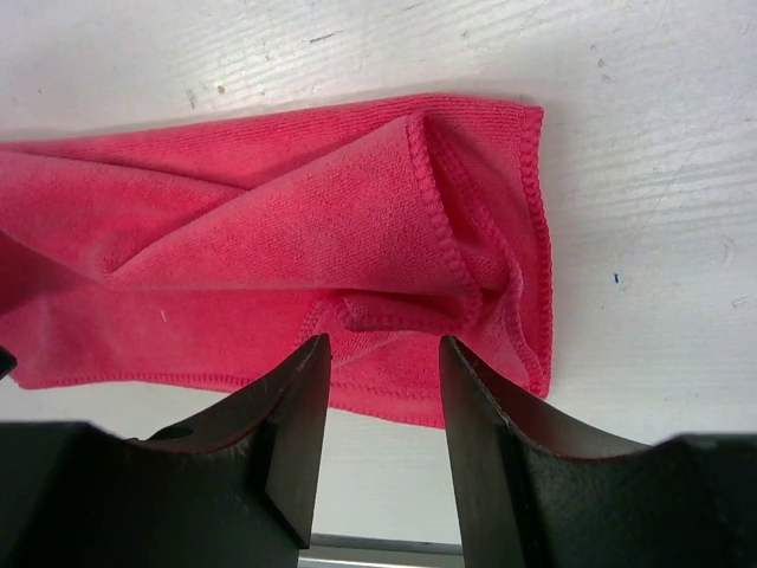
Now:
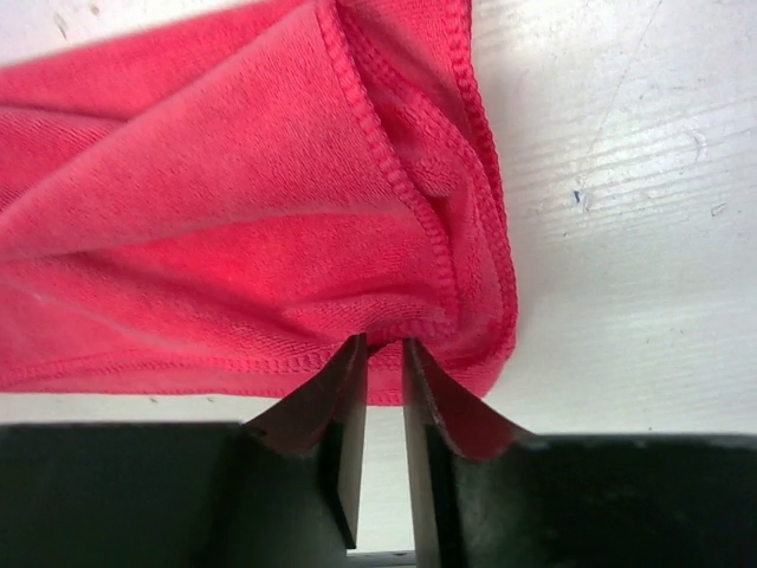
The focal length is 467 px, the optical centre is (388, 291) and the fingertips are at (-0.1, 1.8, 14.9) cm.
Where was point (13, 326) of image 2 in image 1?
[114, 340]
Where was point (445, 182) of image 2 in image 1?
[496, 277]
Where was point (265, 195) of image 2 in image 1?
[348, 266]
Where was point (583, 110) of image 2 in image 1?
[629, 211]
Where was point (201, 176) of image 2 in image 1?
[300, 244]
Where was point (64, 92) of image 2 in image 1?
[192, 158]
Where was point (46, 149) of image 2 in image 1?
[175, 206]
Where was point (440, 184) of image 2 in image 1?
[492, 277]
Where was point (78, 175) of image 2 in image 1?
[201, 231]
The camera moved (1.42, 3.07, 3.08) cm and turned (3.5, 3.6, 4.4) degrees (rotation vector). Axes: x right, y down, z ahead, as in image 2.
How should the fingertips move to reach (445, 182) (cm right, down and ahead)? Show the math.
Match in image 1: (496, 277)
Lens distortion: small
With the camera's turn undone = (496, 277) rotated by (-3.5, -3.6, -4.4) degrees = (465, 298)
Parallax in y = 298 - 182 = 116 px
Pixels from centre = 298 - 291 = 7 px
Depth = (focal length * move down - pixels from centre * move ahead) / parallax = (467 * 3.07 - 7 * 3.08) / 116 = (1433.69 - 21.56) / 116 = 1412.13 / 116 = 12.2 cm
Right of the camera = (x - centre x) * depth / focal length = (445 - 388) * 12.2 / 467 = 1.5 cm
Down from the camera = (y - centre y) * depth / focal length = (182 - 291) * 12.2 / 467 = -2.8 cm
From the fingertips = (right, down, depth) - fingertips = (1.5, -2.8, 12.2) - (-0.1, 1.8, 14.9) = (1.6, -4.6, -2.7) cm
Between the fingers? no
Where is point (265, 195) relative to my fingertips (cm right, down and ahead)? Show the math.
Match in image 1: (348, 266)
Lens distortion: small
With the camera's turn undone = (348, 266) rotated by (-3.5, -3.6, -4.4) degrees = (318, 299)
Parallax in y = 299 - 195 = 104 px
Pixels from centre = 299 - 291 = 8 px
Depth = (focal length * move down - pixels from centre * move ahead) / parallax = (467 * 3.07 - 8 * 3.08) / 104 = (1433.69 - 24.64) / 104 = 1409.05 / 104 = 13.5 cm
Right of the camera = (x - centre x) * depth / focal length = (265 - 388) * 13.5 / 467 = -3.6 cm
Down from the camera = (y - centre y) * depth / focal length = (195 - 291) * 13.5 / 467 = -2.8 cm
From the fingertips = (right, down, depth) - fingertips = (-3.6, -2.8, 13.5) - (-0.1, 1.8, 14.9) = (-3.5, -4.6, -1.4) cm
Between the fingers? no
